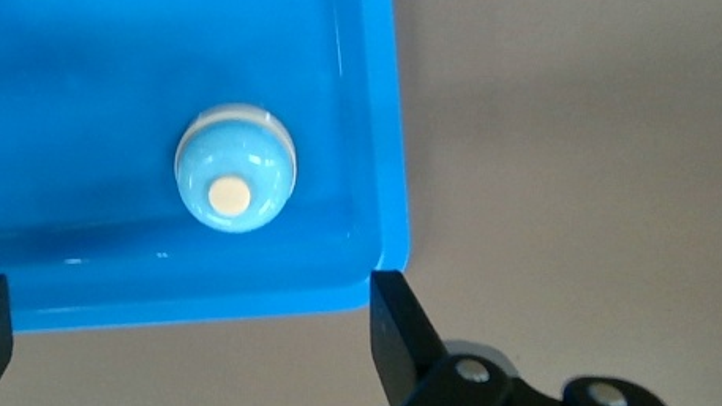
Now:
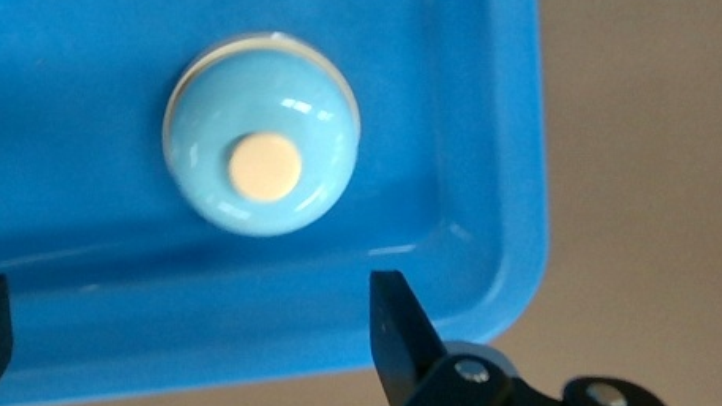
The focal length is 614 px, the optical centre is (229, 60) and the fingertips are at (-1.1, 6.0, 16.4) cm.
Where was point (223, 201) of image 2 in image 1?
[207, 212]
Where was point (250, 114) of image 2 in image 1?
[222, 163]
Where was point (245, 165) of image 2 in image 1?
[219, 194]
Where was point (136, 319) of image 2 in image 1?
[157, 276]
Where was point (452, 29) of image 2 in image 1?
[354, 111]
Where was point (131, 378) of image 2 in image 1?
[153, 312]
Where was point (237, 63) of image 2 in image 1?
[218, 130]
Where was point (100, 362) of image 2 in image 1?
[133, 302]
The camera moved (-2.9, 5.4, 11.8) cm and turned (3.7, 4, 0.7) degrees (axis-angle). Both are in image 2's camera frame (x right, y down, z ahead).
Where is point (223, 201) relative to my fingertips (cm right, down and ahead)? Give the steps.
In image 1: (207, 212)
Lens distortion: small
With the camera's turn undone = (207, 212) rotated by (-3.7, -4, -0.7) degrees = (165, 256)
Disparity in x = 165 - 223 = -58 px
Pixels from centre = 165 - 229 = -64 px
Depth = (focal length * move right - pixels from centre * move ahead) / disparity = (614 * (-2.9) - (-64) * 11.8) / (-58) = (-1780.6 - (-755.2)) / (-58) = -1025.4 / (-58) = 17.7 cm
Right of the camera = (x - centre x) * depth / focal length = (223 - 229) * 17.7 / 614 = -0.2 cm
Down from the camera = (y - centre y) * depth / focal length = (201 - 60) * 17.7 / 614 = 4.1 cm
Offset = (right, down, depth) - fingertips = (-0.2, 4.1, 17.7) - (-1.1, 6.0, 16.4) = (0.9, -1.9, 1.3) cm
Would closing now pinch that exact spot? maybe
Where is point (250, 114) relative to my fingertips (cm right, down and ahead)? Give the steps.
In image 1: (222, 163)
Lens distortion: small
With the camera's turn undone = (222, 163) rotated by (-3.7, -4, -0.7) degrees = (180, 205)
Disparity in y = 205 - 114 = 91 px
Pixels from centre = 205 - 60 = 145 px
Depth = (focal length * move down - pixels from centre * move ahead) / disparity = (614 * 5.4 - 145 * 11.8) / 91 = (3315.6 - 1711) / 91 = 1604.6 / 91 = 17.6 cm
Right of the camera = (x - centre x) * depth / focal length = (250 - 229) * 17.6 / 614 = 0.6 cm
Down from the camera = (y - centre y) * depth / focal length = (114 - 60) * 17.6 / 614 = 1.5 cm
Offset = (right, down, depth) - fingertips = (0.6, 1.5, 17.6) - (-1.1, 6.0, 16.4) = (1.7, -4.5, 1.2) cm
Would closing now pinch that exact spot? no
